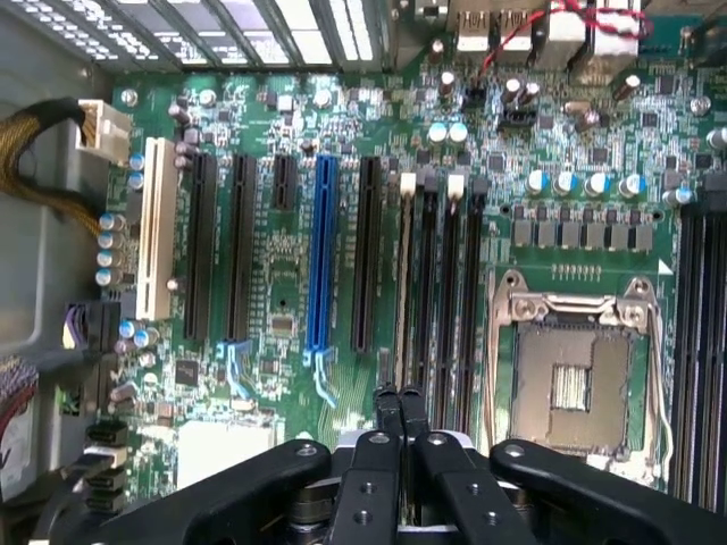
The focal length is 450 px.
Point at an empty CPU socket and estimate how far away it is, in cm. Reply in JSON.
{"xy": [574, 382], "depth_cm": 20.0}
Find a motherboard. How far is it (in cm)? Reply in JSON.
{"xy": [284, 284], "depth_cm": 21.6}
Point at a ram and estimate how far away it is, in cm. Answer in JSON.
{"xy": [406, 273], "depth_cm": 20.7}
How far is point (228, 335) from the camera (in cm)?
20.9
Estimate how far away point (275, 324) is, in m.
0.217
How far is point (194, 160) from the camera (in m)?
0.212
